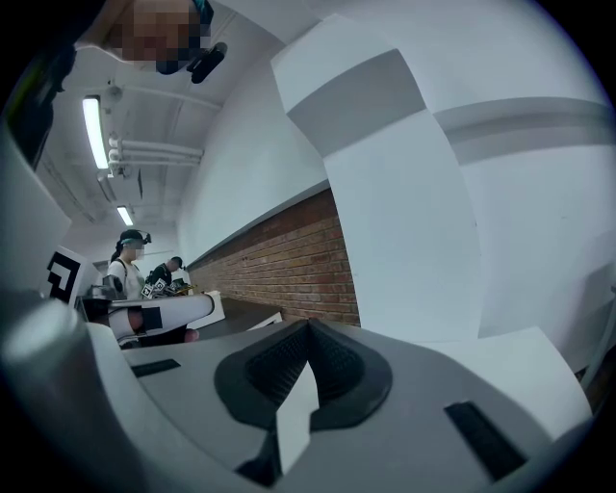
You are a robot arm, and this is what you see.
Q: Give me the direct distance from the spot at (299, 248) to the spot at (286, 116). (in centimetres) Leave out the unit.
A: 78.3
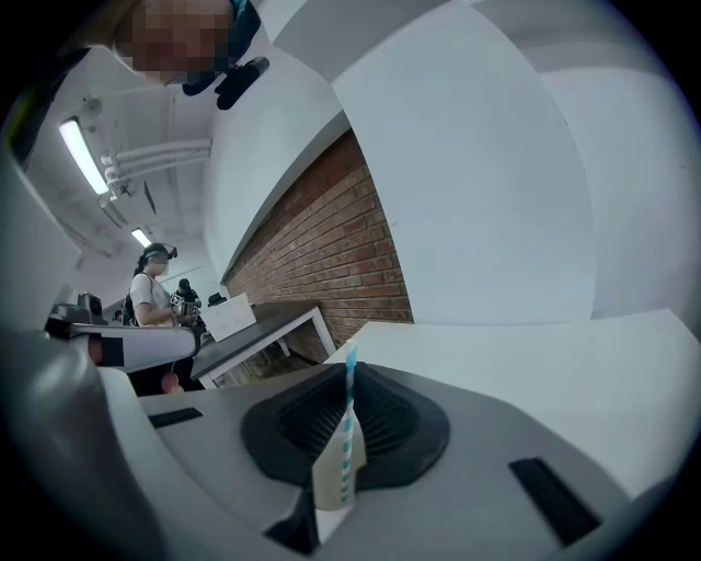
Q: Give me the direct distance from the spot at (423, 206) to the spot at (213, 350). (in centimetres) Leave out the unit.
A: 114.4
